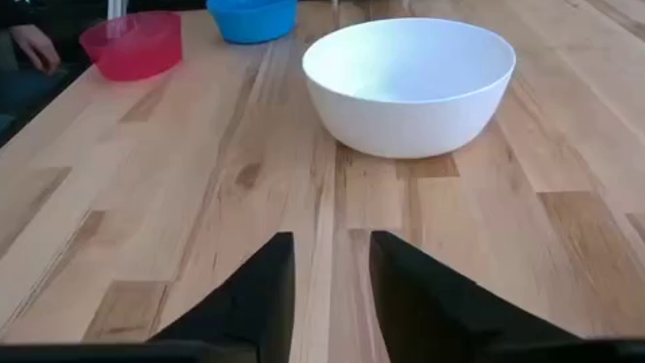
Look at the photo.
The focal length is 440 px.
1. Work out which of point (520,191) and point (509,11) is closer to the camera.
point (520,191)
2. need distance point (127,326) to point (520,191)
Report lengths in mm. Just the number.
258
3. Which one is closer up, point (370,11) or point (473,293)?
point (473,293)
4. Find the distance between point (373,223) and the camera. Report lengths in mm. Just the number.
285
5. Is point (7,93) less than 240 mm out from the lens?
no
